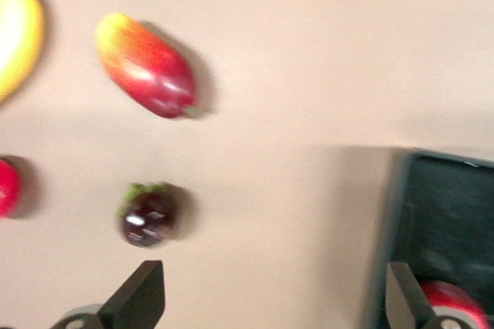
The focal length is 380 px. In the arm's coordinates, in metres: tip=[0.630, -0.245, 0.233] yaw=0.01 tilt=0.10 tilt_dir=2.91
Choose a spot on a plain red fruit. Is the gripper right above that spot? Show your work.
Plain red fruit: at (1, 181)
Going straight down, the gripper lands at: (312, 183)
Offset right in the picture ~ -0.329 m
Offset up in the picture ~ 0.009 m
Picture right, in the arm's axes = (cos(yaw), sin(yaw)) = (cos(0.01), sin(0.01)) = (1.000, 0.010)
Picture up, in the arm's axes = (-sin(yaw), cos(yaw)) = (-0.010, 1.000)
Move = offset right * picture right + offset up * picture up = -0.329 * (1.000, 0.010) + 0.009 * (-0.010, 1.000) = (-0.329, 0.006) m
Goal = tip + move = (0.630, -0.245) + (-0.329, 0.006) = (0.301, -0.239) m
Distance to move = sqrt((-0.329)**2 + 0.006**2) = 0.329 m
Lined up (within 0.02 m)? 0.329 >= 0.02, so no
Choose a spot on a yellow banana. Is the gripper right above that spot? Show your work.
Yellow banana: at (15, 37)
Going straight down, the gripper lands at: (312, 183)
Offset right in the picture ~ -0.309 m
Offset up in the picture ~ 0.161 m
Picture right, in the arm's axes = (cos(yaw), sin(yaw)) = (cos(0.01), sin(0.01)) = (1.000, 0.010)
Picture up, in the arm's axes = (-sin(yaw), cos(yaw)) = (-0.010, 1.000)
Move = offset right * picture right + offset up * picture up = -0.309 * (1.000, 0.010) + 0.161 * (-0.010, 1.000) = (-0.311, 0.158) m
Goal = tip + move = (0.630, -0.245) + (-0.311, 0.158) = (0.319, -0.087) m
Distance to move = sqrt((-0.311)**2 + 0.158**2) = 0.349 m
Lined up (within 0.02 m)? 0.349 >= 0.02, so no
